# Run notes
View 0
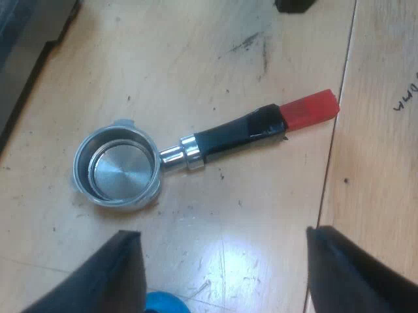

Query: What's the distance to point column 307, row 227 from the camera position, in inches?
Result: 12
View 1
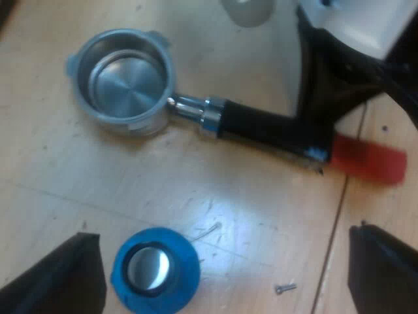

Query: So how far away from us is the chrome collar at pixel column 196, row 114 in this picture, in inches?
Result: 10
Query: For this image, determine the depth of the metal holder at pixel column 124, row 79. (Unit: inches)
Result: 10
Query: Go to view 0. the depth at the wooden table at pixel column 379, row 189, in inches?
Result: 13
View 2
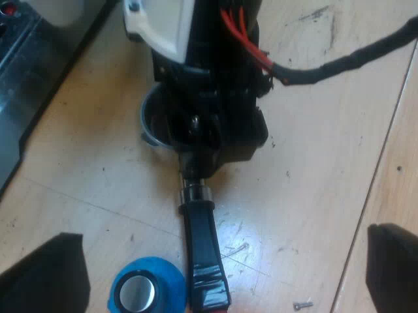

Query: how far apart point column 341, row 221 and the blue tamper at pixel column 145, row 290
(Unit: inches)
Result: 6
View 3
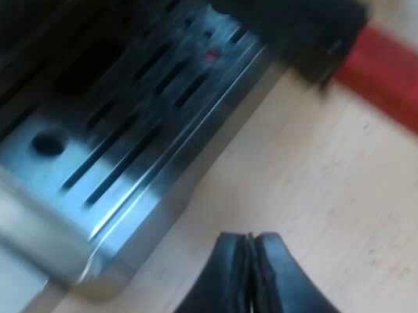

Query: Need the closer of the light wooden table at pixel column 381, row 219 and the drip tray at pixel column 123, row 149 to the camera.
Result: drip tray
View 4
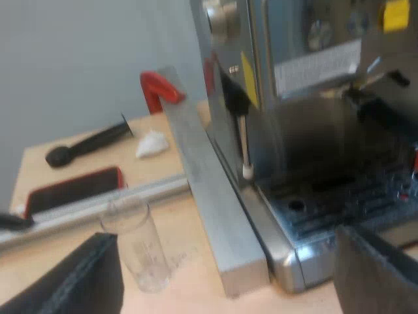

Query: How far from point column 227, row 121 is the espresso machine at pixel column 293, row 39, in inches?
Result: 8
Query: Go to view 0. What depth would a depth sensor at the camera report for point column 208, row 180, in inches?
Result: 12
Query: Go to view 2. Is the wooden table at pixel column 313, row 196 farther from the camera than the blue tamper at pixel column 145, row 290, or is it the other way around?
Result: wooden table
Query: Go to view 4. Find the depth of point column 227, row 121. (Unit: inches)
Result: 19
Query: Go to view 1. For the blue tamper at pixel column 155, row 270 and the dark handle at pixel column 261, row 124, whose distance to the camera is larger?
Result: dark handle
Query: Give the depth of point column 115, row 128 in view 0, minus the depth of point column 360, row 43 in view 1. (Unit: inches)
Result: 4
